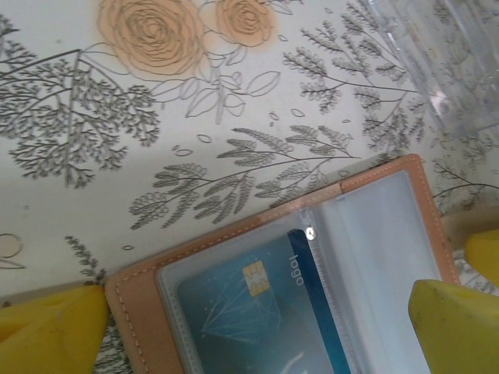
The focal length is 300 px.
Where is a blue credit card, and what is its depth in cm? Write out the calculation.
Pixel: (257, 312)
Opposite edges: (195, 344), (326, 300)
Size in the image = sqrt((326 - 195)^2 + (344 - 300)^2) = 138 px
Actual size ≈ 5.5 cm
Distance = focal length * actual size / size in the image = 300 * 5.5 / 138 = 12.0 cm
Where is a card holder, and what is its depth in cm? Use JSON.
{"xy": [371, 225], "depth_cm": 14.7}
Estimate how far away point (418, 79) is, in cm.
18.5
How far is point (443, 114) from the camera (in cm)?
19.1
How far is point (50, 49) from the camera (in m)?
0.101
